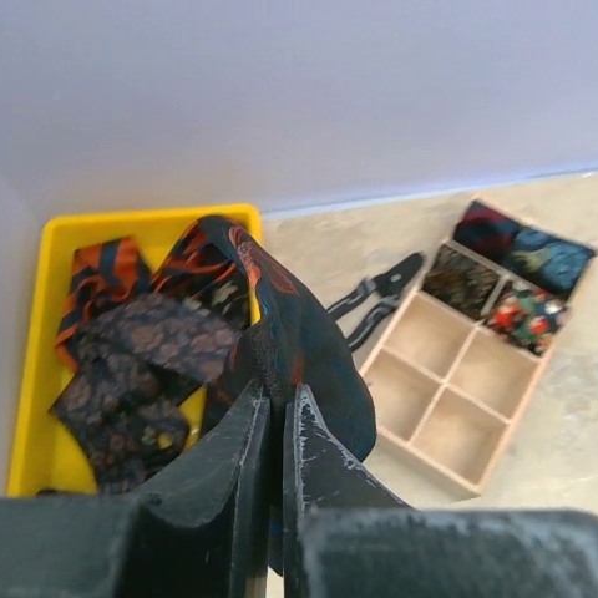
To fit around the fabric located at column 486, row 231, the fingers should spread six centimetres.
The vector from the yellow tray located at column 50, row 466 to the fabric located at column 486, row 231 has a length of fifty-two centimetres.
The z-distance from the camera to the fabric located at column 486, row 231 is fifty-nine centimetres.
